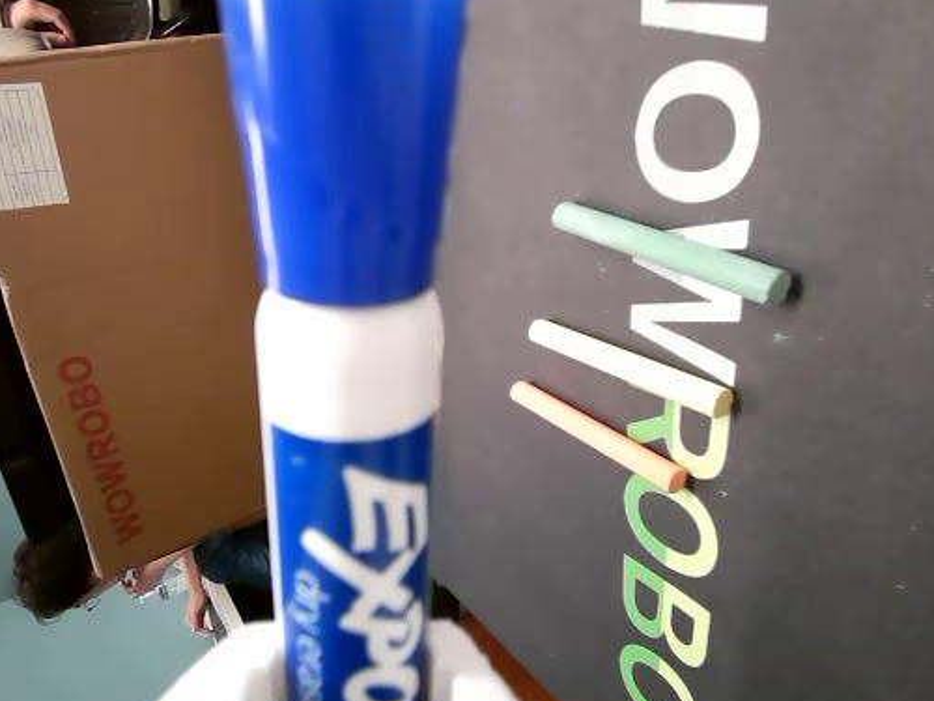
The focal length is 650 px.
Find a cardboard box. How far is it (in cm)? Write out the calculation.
Pixel: (105, 303)
Edges: (74, 48), (155, 558)
Span in the image = √((155 - 74)² + (558 - 48)²) = 516 px
Physical span ≈ 37.9 cm
Distance from the camera = focal length × physical span / span in the image = 650 × 37.9 / 516 = 47.7 cm
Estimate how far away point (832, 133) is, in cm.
15.3
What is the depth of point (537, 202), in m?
0.246
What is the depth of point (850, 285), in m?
0.159
